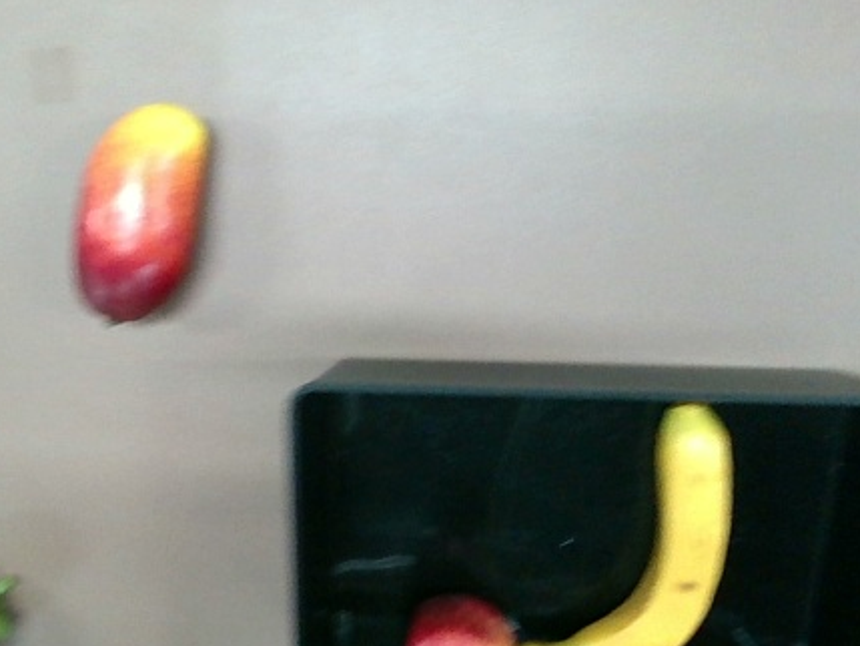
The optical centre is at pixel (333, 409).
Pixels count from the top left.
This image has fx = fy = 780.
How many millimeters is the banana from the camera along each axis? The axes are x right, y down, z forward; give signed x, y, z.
(186, 123, 447)
